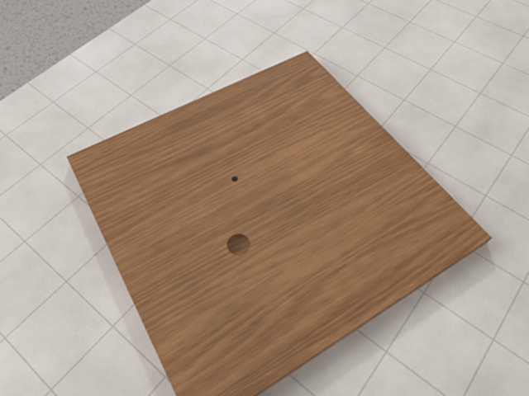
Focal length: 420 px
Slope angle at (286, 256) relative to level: 0 degrees
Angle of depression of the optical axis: 59 degrees
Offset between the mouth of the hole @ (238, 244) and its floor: 0.4 cm
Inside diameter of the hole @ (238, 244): 1.5 cm
